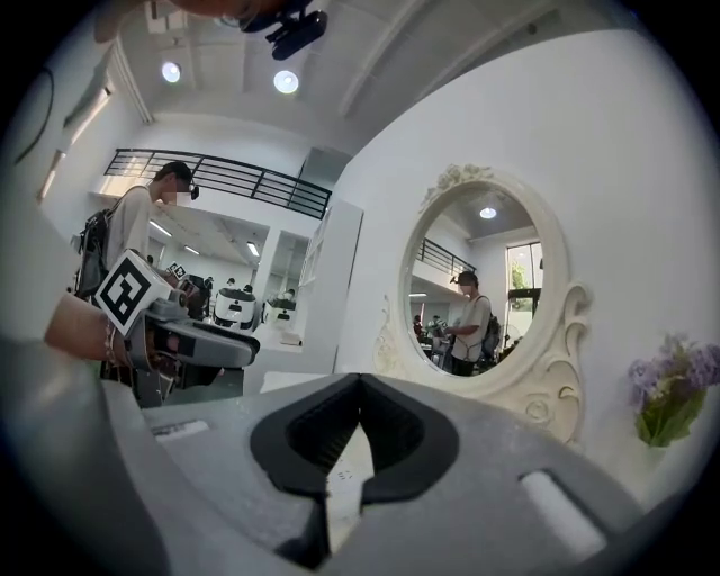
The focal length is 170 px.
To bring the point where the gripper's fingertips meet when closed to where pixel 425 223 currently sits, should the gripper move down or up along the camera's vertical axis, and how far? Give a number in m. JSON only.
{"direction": "up", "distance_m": 0.303}

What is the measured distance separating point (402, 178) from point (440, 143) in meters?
0.29

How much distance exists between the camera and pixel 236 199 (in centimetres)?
267.7

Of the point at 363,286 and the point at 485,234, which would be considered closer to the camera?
the point at 485,234

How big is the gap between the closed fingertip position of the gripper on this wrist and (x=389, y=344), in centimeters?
54.3

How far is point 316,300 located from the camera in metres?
1.12

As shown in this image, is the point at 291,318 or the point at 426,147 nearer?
the point at 426,147

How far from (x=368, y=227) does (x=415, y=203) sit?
1.629 ft

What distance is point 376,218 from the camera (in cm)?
105.8

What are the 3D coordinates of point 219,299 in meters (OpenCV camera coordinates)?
(-1.838, 0.164, 1.806)

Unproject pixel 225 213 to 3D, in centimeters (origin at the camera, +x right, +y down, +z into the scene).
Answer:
(-258.8, -140.0, 254.1)

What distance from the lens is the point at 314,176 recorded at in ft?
12.70

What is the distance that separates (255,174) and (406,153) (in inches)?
144.92

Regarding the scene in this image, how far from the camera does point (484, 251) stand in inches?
16.72

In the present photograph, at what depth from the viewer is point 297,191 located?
336.7 centimetres

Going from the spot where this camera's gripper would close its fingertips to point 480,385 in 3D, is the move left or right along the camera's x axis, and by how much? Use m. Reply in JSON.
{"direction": "right", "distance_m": 0.263}

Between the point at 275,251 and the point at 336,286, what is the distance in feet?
7.68

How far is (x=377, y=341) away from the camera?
0.68 metres

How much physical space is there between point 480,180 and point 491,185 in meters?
0.04

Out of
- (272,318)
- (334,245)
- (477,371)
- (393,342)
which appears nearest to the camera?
(477,371)

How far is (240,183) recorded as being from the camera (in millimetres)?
2781

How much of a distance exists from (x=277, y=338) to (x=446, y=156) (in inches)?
62.55

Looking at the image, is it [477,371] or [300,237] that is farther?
[300,237]

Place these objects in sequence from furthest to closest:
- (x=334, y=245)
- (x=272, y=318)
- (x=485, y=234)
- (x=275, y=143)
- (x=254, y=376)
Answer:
1. (x=275, y=143)
2. (x=272, y=318)
3. (x=334, y=245)
4. (x=254, y=376)
5. (x=485, y=234)

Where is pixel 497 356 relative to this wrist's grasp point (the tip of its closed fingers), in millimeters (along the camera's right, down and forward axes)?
(298, 96, 186)

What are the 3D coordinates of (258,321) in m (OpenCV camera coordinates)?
(-1.725, 0.565, 2.519)

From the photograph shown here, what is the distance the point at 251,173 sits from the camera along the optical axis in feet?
9.47
